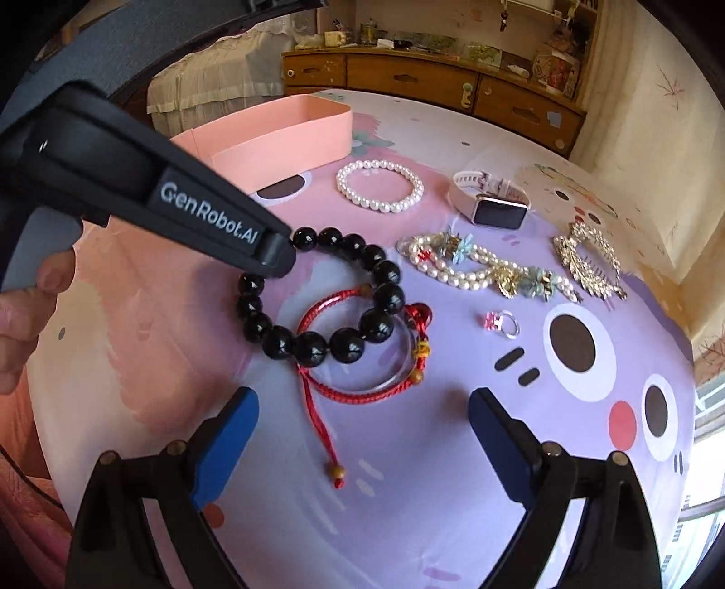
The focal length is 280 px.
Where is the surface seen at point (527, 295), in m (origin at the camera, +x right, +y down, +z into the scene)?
(0.102, -0.010, 0.151)

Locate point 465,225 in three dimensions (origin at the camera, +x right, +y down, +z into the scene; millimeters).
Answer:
(73, -62, 183)

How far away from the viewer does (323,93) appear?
406 millimetres

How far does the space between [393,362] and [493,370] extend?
51mm

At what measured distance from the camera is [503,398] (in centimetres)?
11.8

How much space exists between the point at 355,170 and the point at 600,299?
0.752 ft

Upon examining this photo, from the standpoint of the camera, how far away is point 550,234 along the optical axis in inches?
7.30

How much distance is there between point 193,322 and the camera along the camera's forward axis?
0.456 feet

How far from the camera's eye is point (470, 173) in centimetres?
19.8

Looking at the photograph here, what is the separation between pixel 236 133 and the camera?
24.9 cm

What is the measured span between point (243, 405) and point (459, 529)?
0.104 m

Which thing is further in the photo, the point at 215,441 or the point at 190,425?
the point at 190,425

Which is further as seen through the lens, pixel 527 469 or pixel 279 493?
pixel 279 493

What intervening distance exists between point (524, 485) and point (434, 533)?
5.2 cm

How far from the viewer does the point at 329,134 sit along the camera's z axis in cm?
20.6

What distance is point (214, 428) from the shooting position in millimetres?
78

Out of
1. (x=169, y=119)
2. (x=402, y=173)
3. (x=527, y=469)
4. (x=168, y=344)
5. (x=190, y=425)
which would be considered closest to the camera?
(x=527, y=469)
